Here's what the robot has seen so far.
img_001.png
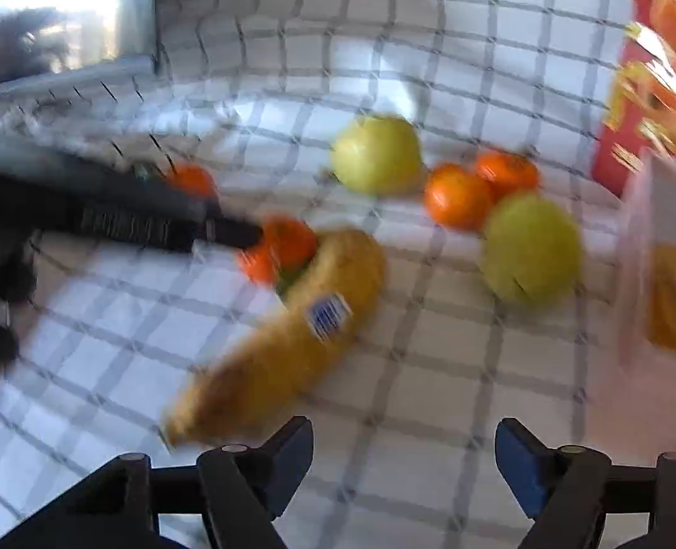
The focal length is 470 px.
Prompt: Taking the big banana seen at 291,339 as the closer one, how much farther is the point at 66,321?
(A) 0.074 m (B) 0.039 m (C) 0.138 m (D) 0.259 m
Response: (A)

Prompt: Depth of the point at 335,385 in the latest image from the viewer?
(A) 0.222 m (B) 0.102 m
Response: (A)

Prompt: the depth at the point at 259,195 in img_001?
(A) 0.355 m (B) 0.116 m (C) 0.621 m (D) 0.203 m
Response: (A)

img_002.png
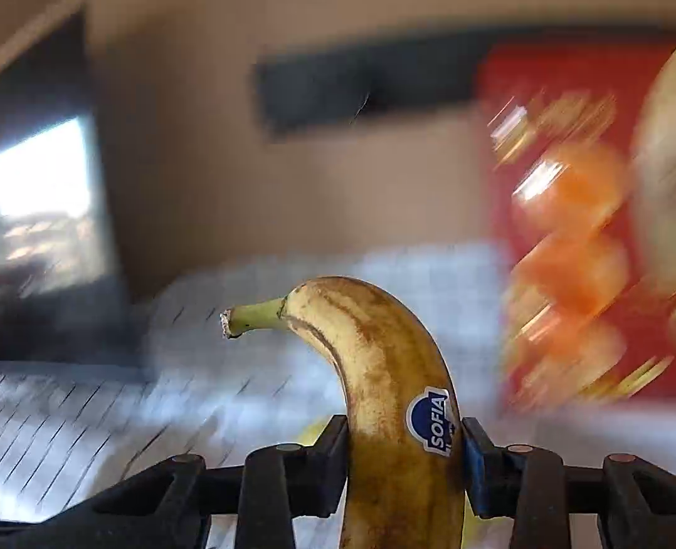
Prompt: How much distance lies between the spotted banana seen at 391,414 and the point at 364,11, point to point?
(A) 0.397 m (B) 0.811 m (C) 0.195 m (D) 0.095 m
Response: (A)

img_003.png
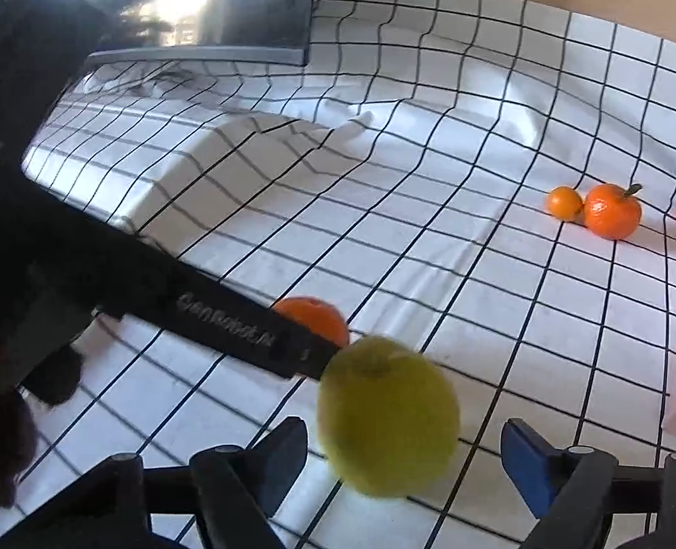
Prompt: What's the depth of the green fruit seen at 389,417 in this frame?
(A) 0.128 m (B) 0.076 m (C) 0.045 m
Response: (A)

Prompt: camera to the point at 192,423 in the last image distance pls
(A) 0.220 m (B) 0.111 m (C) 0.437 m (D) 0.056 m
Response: (A)

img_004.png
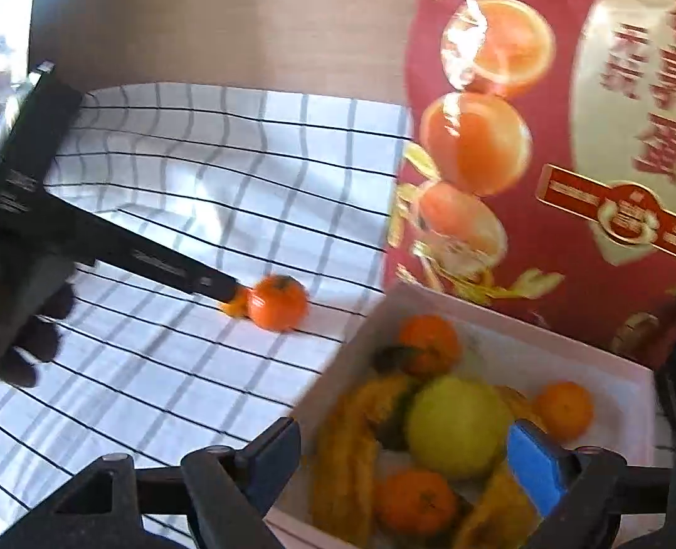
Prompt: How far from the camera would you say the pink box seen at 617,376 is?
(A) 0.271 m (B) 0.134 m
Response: (A)

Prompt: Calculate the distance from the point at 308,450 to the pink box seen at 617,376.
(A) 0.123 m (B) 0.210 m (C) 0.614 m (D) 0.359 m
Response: (B)

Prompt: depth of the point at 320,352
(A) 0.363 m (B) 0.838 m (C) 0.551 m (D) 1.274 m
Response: (A)

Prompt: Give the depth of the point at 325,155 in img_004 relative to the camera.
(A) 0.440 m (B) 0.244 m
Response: (A)

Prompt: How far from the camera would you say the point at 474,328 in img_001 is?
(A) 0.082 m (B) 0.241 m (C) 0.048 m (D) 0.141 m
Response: (B)

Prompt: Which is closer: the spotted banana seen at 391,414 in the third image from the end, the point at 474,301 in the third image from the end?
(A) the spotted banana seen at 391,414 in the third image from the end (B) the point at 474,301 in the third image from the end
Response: (A)

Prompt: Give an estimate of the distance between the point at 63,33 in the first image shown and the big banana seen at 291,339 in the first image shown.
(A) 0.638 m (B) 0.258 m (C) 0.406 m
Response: (C)

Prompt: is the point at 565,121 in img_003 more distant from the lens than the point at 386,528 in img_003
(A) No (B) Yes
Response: (B)

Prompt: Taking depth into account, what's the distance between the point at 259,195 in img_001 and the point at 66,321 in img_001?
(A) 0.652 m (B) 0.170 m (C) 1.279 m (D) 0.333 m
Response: (B)

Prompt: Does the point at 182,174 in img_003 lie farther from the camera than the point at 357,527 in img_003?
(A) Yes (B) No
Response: (A)

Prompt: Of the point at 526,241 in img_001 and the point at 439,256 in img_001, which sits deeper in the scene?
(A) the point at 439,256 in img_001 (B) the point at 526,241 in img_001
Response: (A)

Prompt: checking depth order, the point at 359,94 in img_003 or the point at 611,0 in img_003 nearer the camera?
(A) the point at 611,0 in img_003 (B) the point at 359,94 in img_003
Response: (A)

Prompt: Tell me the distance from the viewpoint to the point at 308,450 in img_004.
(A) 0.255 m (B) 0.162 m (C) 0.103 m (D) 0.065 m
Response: (A)

